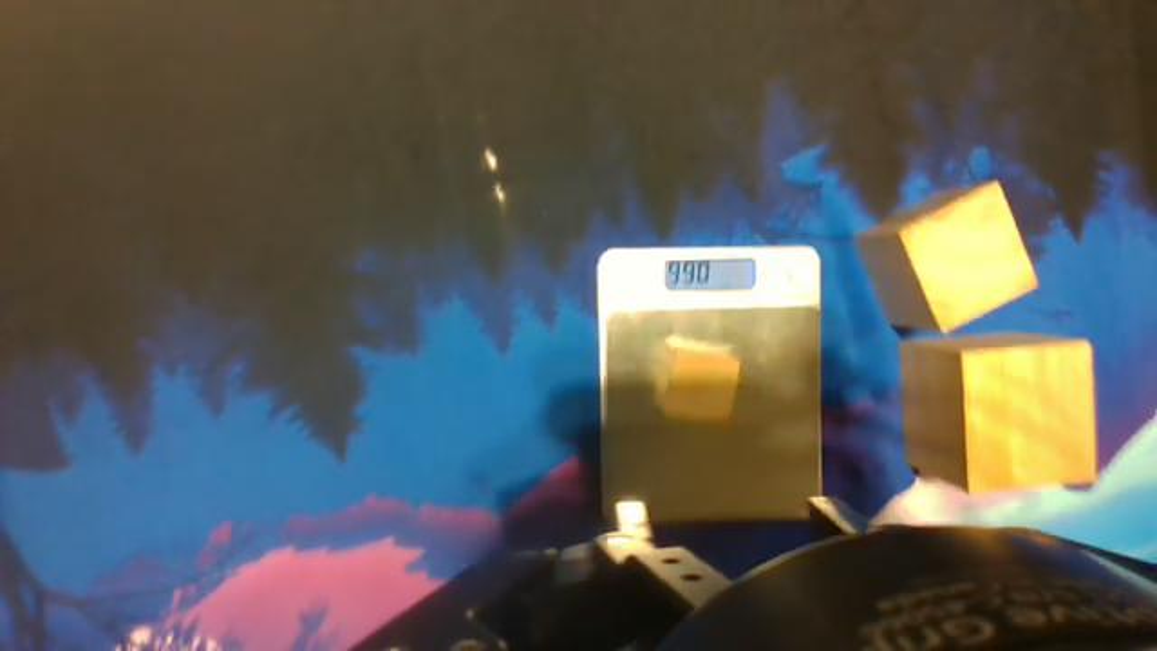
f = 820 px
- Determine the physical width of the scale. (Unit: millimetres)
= 104
